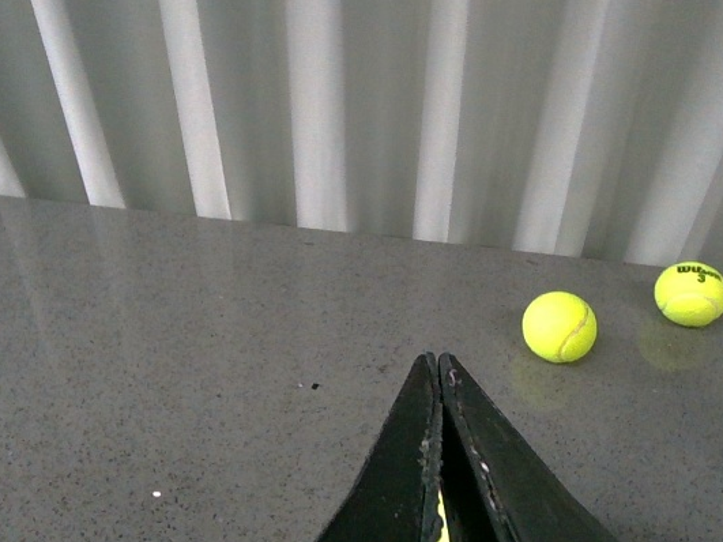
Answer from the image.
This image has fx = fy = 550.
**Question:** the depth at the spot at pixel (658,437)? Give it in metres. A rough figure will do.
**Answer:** Approx. 0.43 m

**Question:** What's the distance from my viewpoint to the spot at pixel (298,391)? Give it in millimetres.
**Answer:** Approx. 470 mm

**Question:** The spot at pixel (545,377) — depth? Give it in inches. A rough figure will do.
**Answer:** Approx. 19 in

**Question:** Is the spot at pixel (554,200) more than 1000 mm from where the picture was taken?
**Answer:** No

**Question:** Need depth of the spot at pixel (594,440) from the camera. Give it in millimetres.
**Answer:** Approx. 430 mm

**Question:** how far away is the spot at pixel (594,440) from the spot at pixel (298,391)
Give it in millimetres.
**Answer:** Approx. 245 mm

